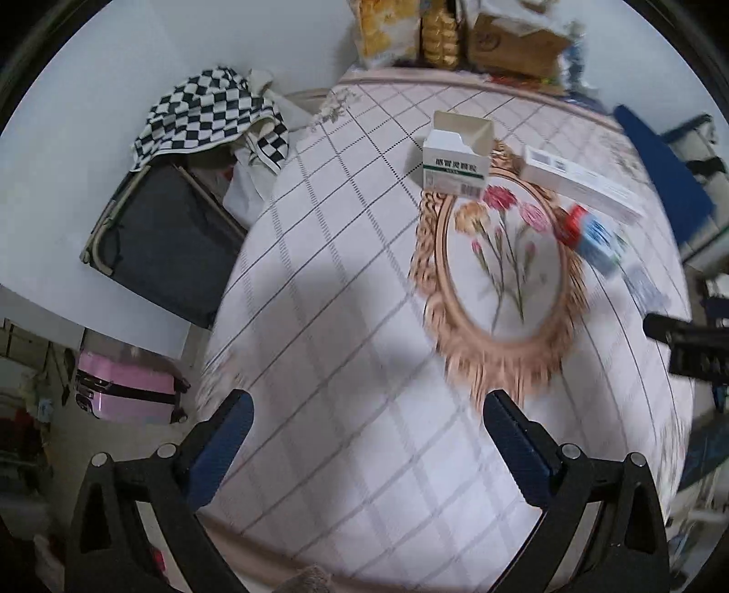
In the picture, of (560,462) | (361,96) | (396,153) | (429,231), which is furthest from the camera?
(361,96)

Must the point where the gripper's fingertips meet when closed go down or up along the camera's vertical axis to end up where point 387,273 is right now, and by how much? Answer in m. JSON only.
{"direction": "up", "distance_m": 0.075}

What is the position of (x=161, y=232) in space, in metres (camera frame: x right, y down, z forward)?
(-0.640, -0.241, 0.675)

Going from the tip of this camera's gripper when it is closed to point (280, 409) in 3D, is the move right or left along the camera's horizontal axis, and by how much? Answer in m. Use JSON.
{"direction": "left", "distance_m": 0.091}

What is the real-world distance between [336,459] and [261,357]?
13.5cm

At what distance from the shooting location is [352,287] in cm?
30.4

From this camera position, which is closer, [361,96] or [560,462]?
[560,462]

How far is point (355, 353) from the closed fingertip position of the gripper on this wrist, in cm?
14.9

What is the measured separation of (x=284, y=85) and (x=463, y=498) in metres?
1.187

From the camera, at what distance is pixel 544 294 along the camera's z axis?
0.268m

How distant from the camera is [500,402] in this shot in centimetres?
10.0

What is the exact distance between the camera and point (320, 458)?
0.810 ft

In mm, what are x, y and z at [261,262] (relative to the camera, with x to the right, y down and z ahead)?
(-135, -61, 335)

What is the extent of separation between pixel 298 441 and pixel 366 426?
7.2 cm

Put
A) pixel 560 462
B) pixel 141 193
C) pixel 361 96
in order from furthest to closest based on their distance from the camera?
pixel 141 193
pixel 361 96
pixel 560 462

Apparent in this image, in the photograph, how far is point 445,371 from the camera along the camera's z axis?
0.852ft

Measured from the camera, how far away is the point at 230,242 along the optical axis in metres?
0.945

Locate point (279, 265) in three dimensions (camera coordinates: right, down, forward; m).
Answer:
(-0.108, -0.054, 0.329)

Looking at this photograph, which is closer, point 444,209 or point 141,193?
point 444,209

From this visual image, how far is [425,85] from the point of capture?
1.469 feet

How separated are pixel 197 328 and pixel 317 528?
43.79 inches

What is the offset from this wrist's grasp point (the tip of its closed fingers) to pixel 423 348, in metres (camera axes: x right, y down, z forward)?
(0.054, 0.003, 0.140)

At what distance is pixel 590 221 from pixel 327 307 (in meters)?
0.346

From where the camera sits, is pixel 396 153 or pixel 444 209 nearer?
pixel 444 209

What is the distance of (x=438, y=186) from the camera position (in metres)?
0.324

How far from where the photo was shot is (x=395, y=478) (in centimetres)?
23.1

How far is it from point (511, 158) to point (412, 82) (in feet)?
1.026
